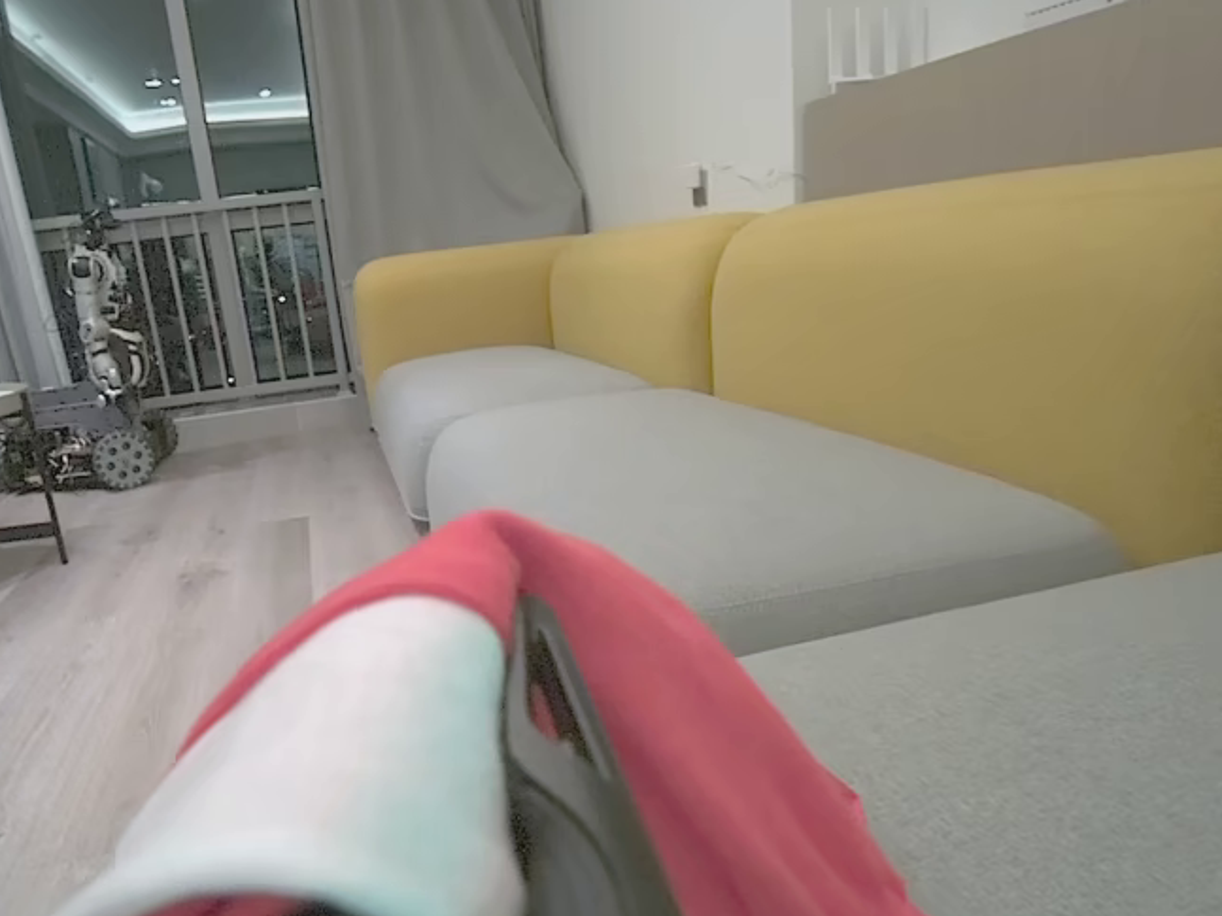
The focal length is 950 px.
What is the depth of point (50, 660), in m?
1.847
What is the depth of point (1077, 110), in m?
1.344
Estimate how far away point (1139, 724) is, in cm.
53.4
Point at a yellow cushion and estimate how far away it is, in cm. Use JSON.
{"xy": [1153, 337], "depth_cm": 91.3}
